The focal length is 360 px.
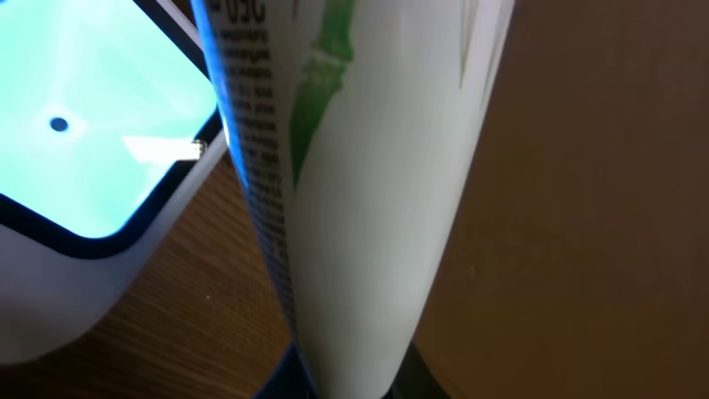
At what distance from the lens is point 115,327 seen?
0.547 feet

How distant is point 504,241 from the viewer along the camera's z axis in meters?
0.31

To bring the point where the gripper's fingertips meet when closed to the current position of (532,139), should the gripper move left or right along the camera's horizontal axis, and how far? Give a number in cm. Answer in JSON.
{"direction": "right", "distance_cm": 13.0}

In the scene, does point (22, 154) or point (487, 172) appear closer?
point (22, 154)

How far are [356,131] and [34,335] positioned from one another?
0.391ft

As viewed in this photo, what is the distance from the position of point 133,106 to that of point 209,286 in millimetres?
126

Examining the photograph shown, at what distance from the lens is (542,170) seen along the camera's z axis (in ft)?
0.87

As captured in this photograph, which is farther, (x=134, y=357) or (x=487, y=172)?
(x=487, y=172)

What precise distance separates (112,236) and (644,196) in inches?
12.76

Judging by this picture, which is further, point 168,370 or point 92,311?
point 168,370

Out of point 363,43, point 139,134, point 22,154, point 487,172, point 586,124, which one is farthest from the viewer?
point 487,172

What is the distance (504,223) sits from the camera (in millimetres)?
300

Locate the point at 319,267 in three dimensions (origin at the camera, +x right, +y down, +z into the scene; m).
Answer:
(-0.006, 0.012, 0.064)

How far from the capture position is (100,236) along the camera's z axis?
0.370 ft

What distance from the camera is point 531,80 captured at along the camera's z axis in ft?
0.77

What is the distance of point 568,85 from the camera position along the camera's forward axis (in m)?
0.23

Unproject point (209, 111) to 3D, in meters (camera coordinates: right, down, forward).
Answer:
(-0.056, -0.035, 0.143)

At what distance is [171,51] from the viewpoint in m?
0.13

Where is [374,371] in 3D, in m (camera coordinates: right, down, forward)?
(0.004, 0.031, 0.063)

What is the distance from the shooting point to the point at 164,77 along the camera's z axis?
13.1cm

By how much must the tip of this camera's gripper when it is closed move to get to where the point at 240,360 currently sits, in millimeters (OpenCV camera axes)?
(-67, 65, 124)

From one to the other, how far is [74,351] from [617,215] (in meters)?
0.35

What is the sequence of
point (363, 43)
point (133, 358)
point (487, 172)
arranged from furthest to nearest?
point (487, 172) → point (133, 358) → point (363, 43)

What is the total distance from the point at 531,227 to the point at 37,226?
30.8 centimetres

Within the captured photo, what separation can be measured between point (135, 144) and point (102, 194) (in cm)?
2.0

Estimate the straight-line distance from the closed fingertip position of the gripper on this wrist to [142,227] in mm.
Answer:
80

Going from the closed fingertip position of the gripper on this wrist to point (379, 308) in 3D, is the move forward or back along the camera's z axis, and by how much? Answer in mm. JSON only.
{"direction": "back", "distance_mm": 28}
